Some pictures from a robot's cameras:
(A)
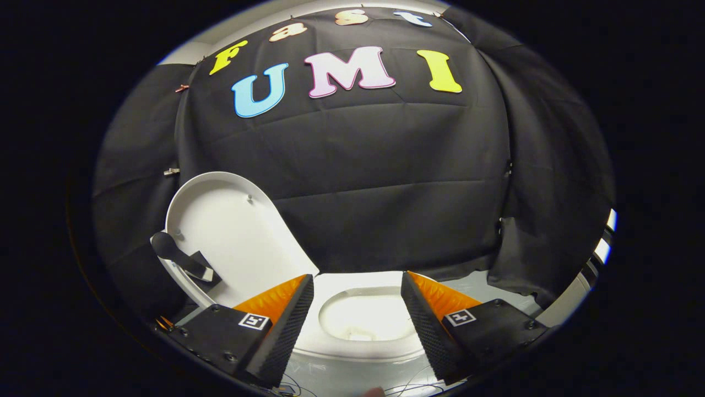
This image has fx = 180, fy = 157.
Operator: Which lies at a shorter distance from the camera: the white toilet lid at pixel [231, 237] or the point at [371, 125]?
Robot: The white toilet lid at pixel [231, 237]
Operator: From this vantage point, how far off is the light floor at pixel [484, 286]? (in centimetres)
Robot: About 67 centimeters
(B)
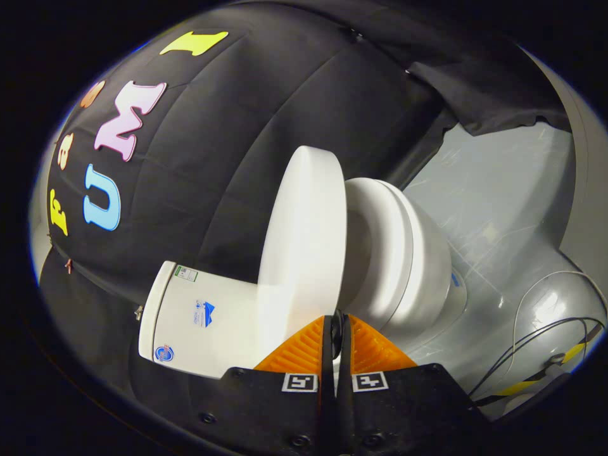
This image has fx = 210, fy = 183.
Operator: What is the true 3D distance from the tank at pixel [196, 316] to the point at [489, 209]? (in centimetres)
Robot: About 84 centimeters
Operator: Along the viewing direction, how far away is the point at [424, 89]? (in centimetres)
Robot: About 54 centimeters
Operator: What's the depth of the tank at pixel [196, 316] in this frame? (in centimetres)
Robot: About 39 centimeters
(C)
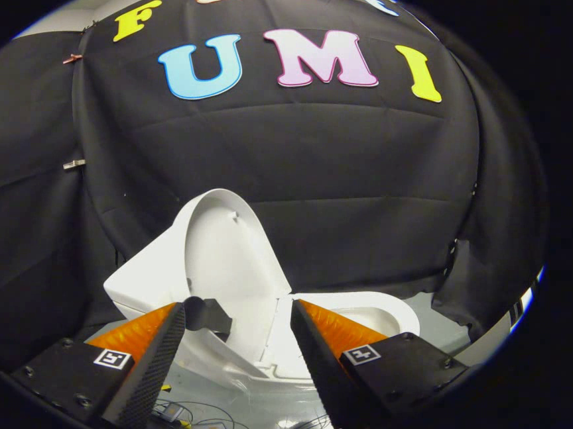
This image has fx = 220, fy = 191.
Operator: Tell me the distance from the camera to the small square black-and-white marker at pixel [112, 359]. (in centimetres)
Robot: About 5 centimeters
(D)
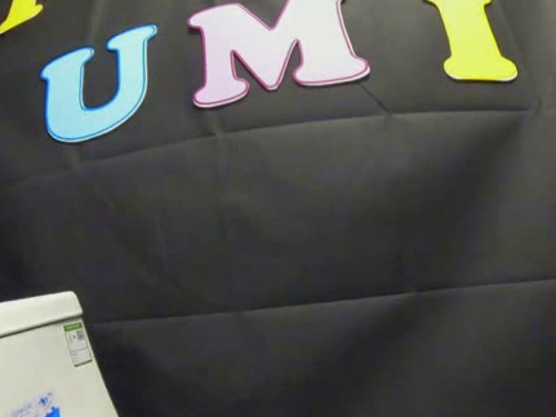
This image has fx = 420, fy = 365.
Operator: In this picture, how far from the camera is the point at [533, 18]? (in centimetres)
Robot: About 79 centimeters
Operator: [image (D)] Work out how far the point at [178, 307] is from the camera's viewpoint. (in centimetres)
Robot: About 80 centimeters
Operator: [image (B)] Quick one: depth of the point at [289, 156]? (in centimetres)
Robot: About 66 centimeters
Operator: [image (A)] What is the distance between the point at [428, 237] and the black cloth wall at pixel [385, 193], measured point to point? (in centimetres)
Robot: About 32 centimeters
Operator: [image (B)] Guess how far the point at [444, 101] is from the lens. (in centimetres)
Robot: About 53 centimeters
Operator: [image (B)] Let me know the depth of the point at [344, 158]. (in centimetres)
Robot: About 69 centimeters
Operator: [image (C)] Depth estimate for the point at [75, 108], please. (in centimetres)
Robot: About 49 centimeters
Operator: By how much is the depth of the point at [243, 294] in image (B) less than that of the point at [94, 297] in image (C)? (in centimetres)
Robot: 20 centimeters
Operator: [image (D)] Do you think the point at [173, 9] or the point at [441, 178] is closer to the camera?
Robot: The point at [441, 178]
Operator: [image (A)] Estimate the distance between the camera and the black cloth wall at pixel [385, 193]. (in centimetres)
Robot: About 72 centimeters
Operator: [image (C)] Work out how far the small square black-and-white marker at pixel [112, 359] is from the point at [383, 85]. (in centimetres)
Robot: About 94 centimeters
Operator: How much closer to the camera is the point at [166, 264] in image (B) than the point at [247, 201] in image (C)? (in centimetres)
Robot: 31 centimeters
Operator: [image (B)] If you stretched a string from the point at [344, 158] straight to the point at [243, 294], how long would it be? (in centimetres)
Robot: About 60 centimeters
